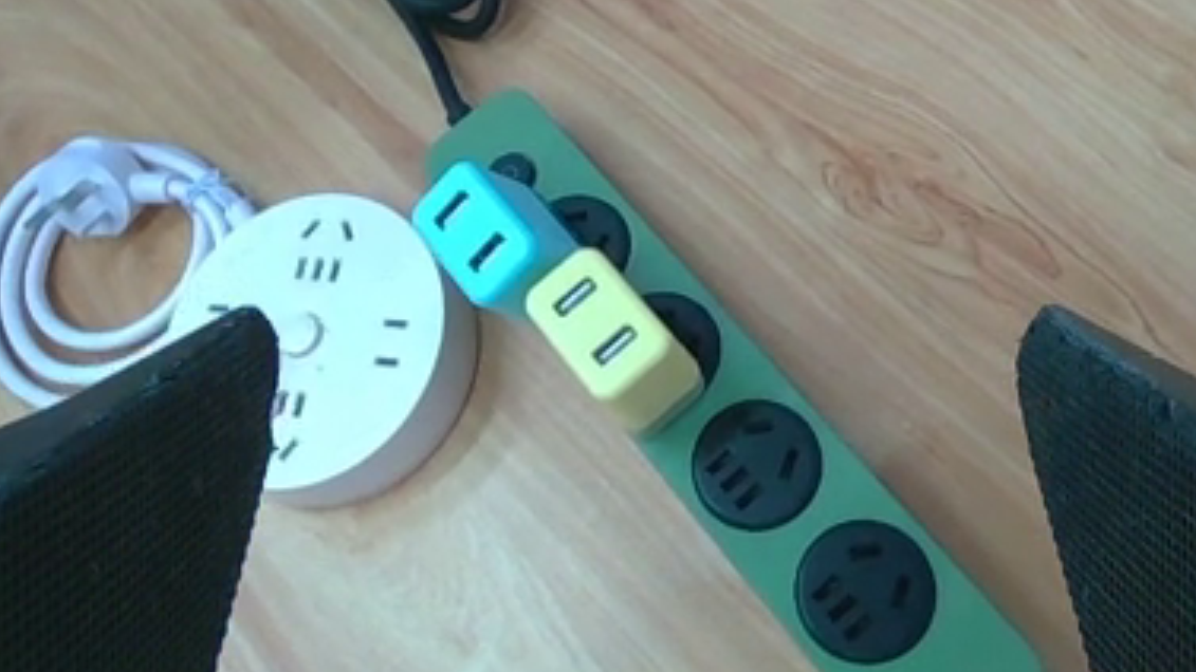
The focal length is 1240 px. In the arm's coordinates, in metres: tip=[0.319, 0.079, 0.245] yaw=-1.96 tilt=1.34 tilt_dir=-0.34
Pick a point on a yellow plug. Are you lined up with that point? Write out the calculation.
Yellow plug: pixel (604, 334)
Going straight down, the gripper lands at: (814, 605)
Error right in the picture ≈ -0.047 m
Error up in the picture ≈ 0.062 m
Picture right, in the arm's axes = (cos(yaw), sin(yaw)) = (cos(-1.96), sin(-1.96)) = (-0.379, -0.925)
Picture up, in the arm's axes = (-sin(yaw), cos(yaw)) = (0.925, -0.379)
Move = error right × picture right + error up × picture up = -0.047 × (-0.379, -0.925) + 0.062 × (0.925, -0.379) = (0.075, 0.020) m
Goal = tip + move = (0.319, 0.079) + (0.075, 0.020) = (0.394, 0.099) m
Distance to move = √(0.075² + 0.020²) = 0.078 m
Lined up (within 0.02 m)? 0.078 ≥ 0.02, so no
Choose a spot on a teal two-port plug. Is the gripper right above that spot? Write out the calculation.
Teal two-port plug: pixel (493, 232)
Going straight down, the gripper lands at: (814, 605)
Error right in the picture ≈ -0.078 m
Error up in the picture ≈ 0.092 m
Picture right, in the arm's axes = (cos(yaw), sin(yaw)) = (cos(-1.96), sin(-1.96)) = (-0.379, -0.925)
Picture up, in the arm's axes = (-sin(yaw), cos(yaw)) = (0.925, -0.379)
Move = error right × picture right + error up × picture up = -0.078 × (-0.379, -0.925) + 0.092 × (0.925, -0.379) = (0.115, 0.037) m
Goal = tip + move = (0.319, 0.079) + (0.115, 0.037) = (0.434, 0.116) m
Distance to move = √(0.115² + 0.037²) = 0.121 m
Lined up (within 0.02 m)? 0.121 ≥ 0.02, so no
